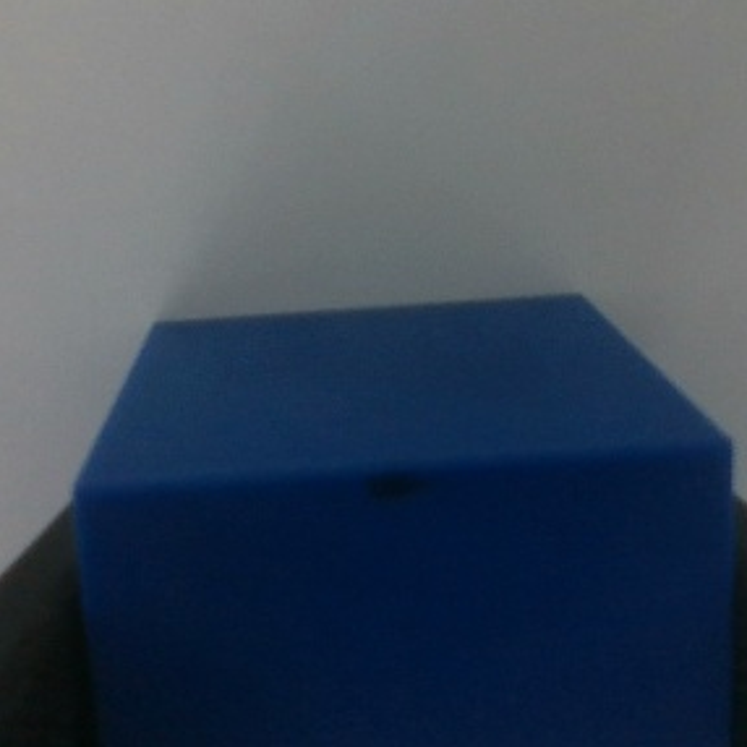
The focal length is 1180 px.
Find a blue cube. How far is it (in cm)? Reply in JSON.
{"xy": [406, 492], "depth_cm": 9.4}
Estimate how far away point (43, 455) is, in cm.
13.6
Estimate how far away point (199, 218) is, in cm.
13.3
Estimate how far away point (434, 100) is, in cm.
13.5
